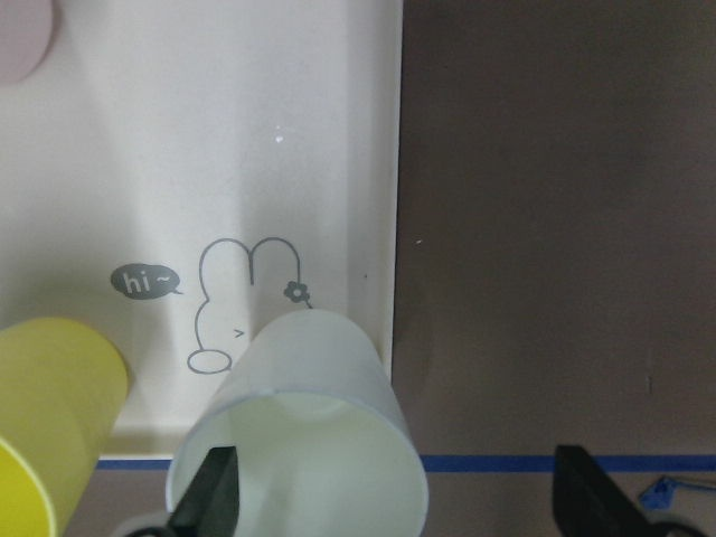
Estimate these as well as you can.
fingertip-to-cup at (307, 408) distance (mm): 86
